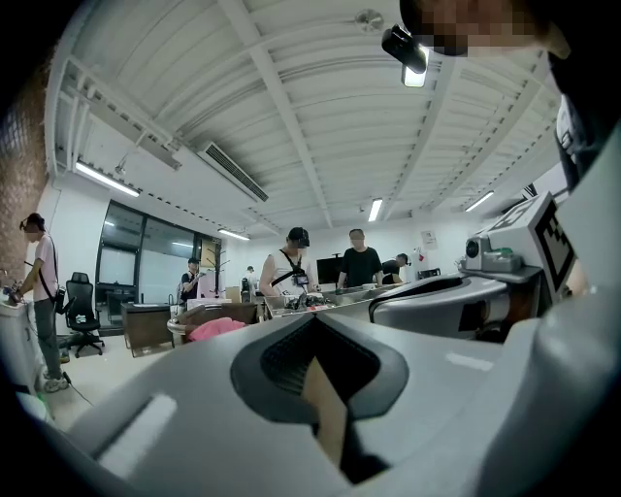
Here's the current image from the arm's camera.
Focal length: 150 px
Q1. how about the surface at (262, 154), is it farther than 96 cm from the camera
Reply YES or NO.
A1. YES

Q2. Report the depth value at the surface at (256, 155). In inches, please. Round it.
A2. approx. 79 in

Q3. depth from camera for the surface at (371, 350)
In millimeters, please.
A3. approx. 57 mm

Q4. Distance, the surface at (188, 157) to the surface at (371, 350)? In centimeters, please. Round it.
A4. approx. 249 cm

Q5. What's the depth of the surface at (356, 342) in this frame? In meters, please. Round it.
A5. approx. 0.07 m

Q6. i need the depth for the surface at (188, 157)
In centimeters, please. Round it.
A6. approx. 147 cm

